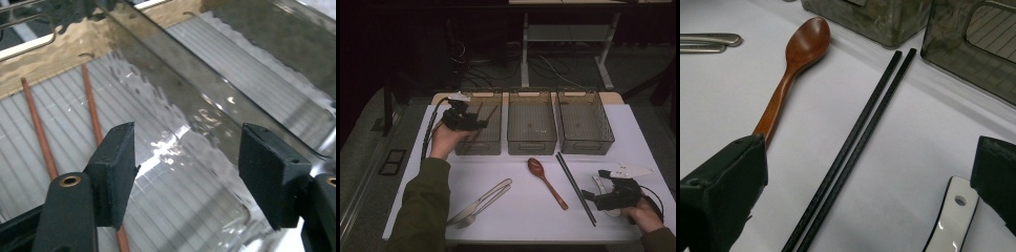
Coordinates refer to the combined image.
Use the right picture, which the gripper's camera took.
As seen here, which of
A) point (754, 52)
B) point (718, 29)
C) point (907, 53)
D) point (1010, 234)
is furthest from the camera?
point (718, 29)

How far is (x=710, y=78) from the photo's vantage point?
8.62 inches

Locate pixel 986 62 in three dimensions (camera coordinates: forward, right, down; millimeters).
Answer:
(166, 101, -46)

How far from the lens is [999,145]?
7.9 centimetres

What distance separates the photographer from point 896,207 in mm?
132

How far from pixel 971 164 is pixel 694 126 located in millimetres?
208

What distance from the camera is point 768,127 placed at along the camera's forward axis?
0.551ft

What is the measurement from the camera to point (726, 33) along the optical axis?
0.886 ft

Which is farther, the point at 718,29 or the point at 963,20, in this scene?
the point at 718,29

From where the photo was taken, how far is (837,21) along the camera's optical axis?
0.25 meters

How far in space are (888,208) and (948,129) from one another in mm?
73

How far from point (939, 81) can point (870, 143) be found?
0.09m

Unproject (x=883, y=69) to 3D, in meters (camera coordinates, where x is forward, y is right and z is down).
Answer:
(0.207, 0.032, -0.051)

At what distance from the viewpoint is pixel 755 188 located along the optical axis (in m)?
0.07

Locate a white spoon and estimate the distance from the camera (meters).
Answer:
(948, 221), 0.117 meters

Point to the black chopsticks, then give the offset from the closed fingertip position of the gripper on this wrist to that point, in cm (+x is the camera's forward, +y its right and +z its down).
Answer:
(857, 149), offset (4.2, -0.1, 0.9)

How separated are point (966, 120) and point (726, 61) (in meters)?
0.23

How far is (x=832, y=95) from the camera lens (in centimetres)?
19.1

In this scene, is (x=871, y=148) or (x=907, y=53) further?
(x=907, y=53)

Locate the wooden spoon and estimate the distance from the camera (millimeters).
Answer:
[791,74], 195 millimeters
